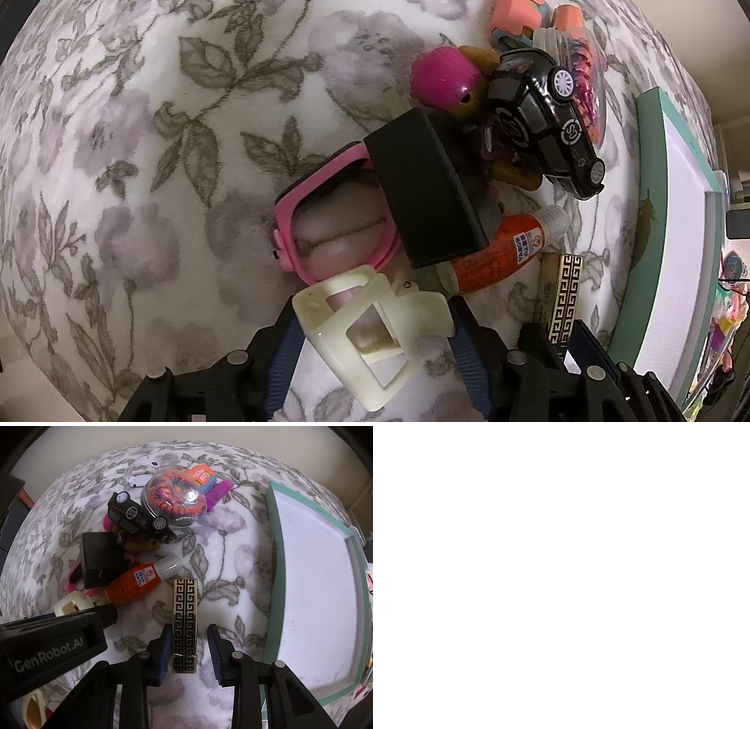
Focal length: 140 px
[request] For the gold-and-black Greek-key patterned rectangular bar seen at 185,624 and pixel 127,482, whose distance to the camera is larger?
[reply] pixel 127,482
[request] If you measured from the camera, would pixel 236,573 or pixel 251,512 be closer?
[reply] pixel 236,573
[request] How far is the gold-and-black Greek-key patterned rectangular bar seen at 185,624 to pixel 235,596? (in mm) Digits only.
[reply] 55
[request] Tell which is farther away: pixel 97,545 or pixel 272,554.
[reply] pixel 272,554
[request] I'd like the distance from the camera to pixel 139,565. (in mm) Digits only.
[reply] 133
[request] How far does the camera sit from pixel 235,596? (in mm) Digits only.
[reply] 131
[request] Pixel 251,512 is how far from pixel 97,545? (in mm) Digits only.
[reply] 188
